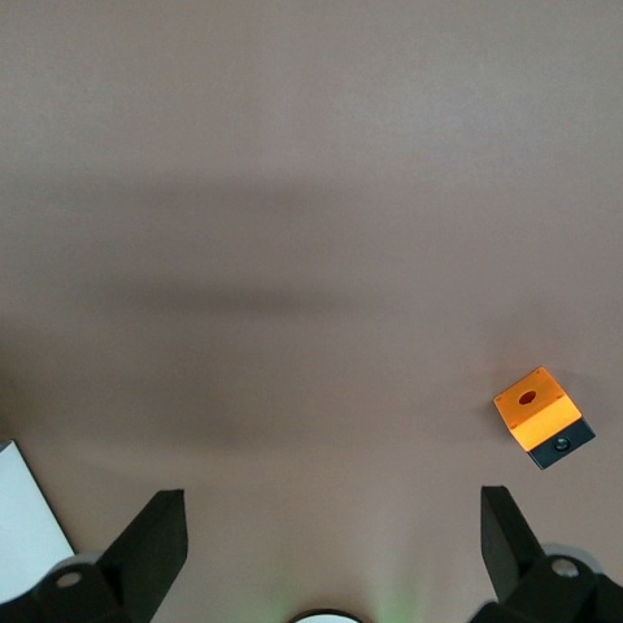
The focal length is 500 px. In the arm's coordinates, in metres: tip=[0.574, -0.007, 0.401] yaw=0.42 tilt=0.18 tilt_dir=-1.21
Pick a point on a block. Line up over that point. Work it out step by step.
Block: at (543, 421)
Where the gripper would land: (356, 258)
Gap right in the picture: about 0.199 m
Gap up in the picture: about -0.163 m
Picture right, in the arm's axes = (cos(yaw), sin(yaw)) = (cos(0.42), sin(0.42)) = (0.913, 0.408)
Picture up, in the arm's axes = (-sin(yaw), cos(yaw)) = (-0.408, 0.913)
Move = gap right * picture right + gap up * picture up = 0.199 * (0.913, 0.408) + (-0.163) * (-0.408, 0.913) = (0.248, -0.068) m
Goal = tip + move = (0.574, -0.007) + (0.248, -0.068) = (0.822, -0.075) m
Length of the move = sqrt(0.248^2 + (-0.068)^2) = 0.257 m
Lined up before the move (within 0.02 m)? 0.257 >= 0.02, so no
